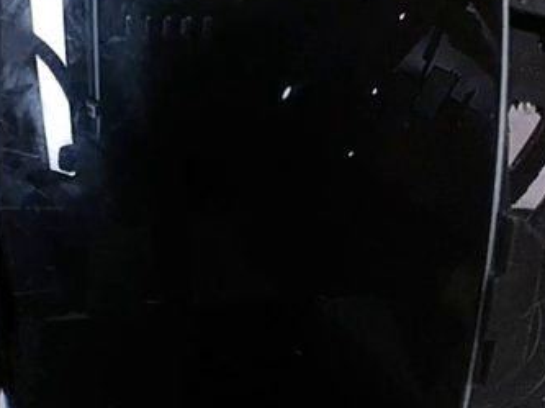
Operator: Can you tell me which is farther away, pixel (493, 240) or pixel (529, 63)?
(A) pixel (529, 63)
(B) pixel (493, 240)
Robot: A
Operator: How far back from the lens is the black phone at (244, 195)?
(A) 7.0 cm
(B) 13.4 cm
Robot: A
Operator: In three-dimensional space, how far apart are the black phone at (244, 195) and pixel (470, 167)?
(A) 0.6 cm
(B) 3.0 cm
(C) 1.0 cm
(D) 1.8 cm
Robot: B
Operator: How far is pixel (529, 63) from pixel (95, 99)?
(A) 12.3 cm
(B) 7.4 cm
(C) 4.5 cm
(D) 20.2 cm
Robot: A
